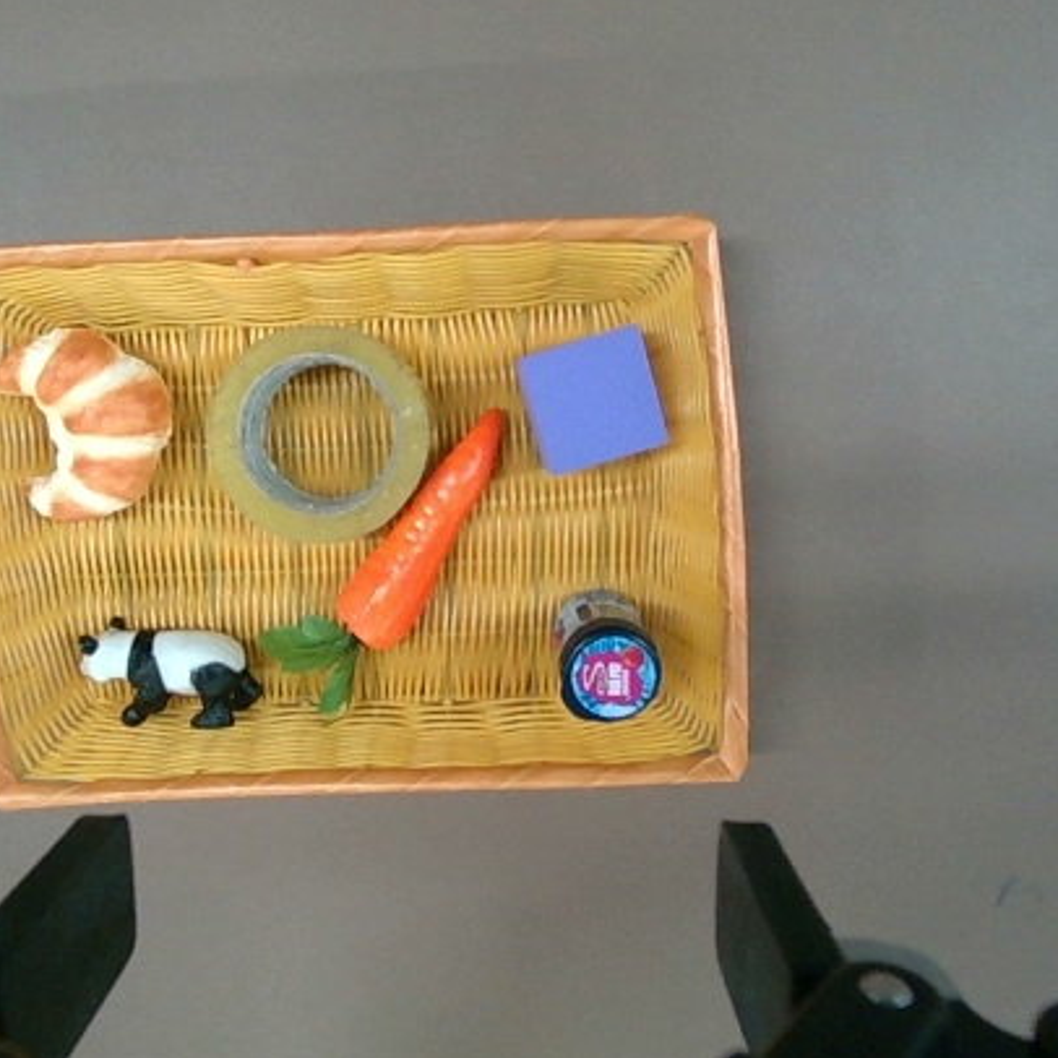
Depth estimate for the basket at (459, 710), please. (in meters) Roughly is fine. 0.56 meters.
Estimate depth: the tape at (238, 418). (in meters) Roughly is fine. 0.51 meters.
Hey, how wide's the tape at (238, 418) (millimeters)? 111 millimeters.
